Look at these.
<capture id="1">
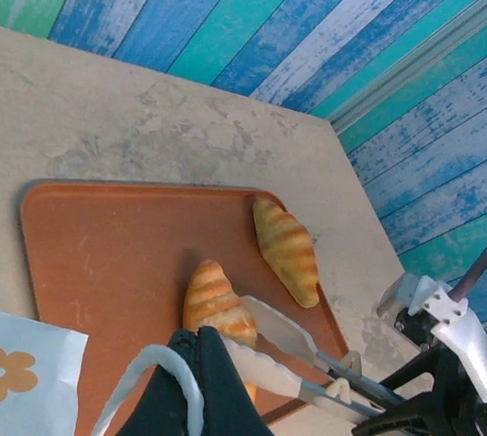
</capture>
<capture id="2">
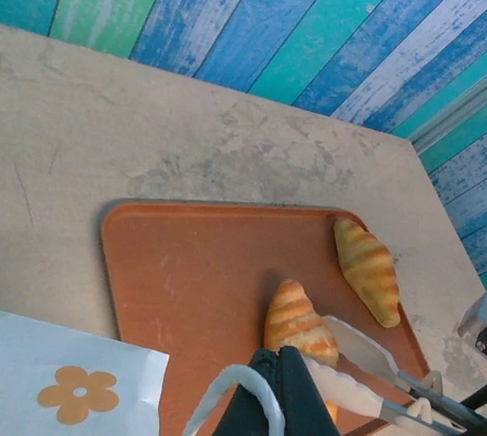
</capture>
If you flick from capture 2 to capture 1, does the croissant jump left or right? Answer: Left
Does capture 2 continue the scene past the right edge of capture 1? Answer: No
